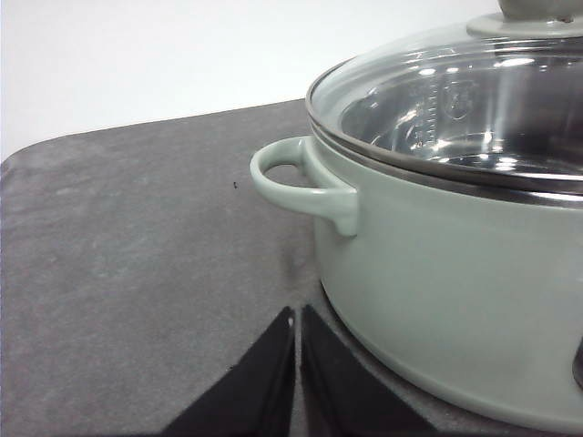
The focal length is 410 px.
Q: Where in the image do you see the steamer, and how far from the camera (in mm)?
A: (455, 301), 165 mm
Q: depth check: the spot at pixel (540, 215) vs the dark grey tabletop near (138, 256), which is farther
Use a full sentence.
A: Between the spot at pixel (540, 215) and the dark grey tabletop near (138, 256), the greater distance from the camera belongs to the dark grey tabletop near (138, 256).
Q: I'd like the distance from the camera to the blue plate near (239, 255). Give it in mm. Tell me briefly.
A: I can't find the blue plate in this picture.
